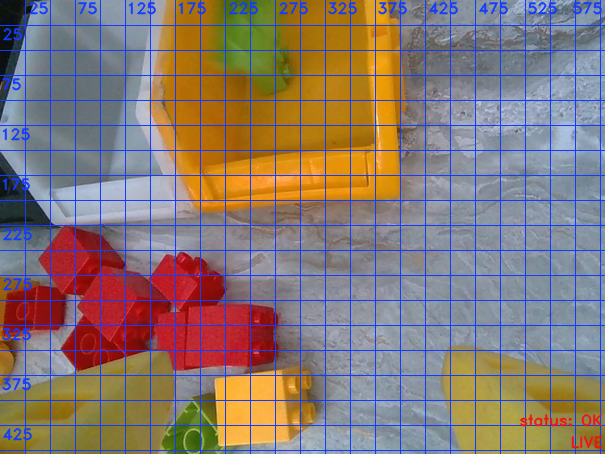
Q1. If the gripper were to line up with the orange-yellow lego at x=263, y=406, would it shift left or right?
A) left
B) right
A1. A)

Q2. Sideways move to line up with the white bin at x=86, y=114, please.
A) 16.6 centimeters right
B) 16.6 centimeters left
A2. B)

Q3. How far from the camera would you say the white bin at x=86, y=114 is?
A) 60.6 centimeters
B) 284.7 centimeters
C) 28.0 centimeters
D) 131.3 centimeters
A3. C)

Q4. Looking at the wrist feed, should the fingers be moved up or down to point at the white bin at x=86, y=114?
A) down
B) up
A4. B)

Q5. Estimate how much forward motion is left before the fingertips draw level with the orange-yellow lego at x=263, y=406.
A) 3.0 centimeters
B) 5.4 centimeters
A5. B)

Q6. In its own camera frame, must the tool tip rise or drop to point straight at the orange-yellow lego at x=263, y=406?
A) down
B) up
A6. A)

